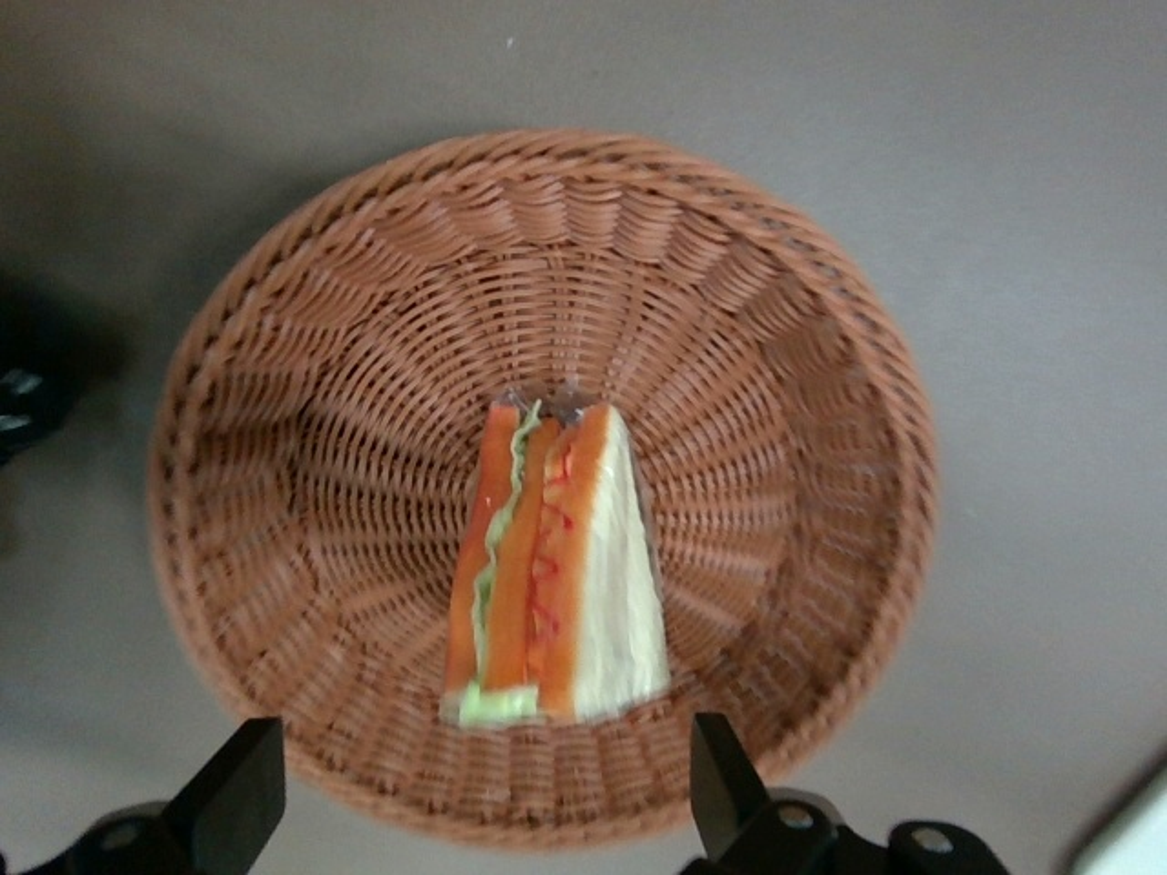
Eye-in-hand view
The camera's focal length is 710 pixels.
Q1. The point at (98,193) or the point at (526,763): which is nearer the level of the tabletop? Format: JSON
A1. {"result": "point at (98,193)"}

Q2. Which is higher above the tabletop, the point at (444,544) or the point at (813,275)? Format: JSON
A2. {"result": "point at (813,275)"}

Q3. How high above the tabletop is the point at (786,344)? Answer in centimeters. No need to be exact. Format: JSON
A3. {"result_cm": 2}

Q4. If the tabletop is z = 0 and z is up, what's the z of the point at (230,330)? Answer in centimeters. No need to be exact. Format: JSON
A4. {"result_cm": 5}

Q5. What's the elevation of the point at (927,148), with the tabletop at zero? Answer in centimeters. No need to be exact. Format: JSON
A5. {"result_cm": 0}

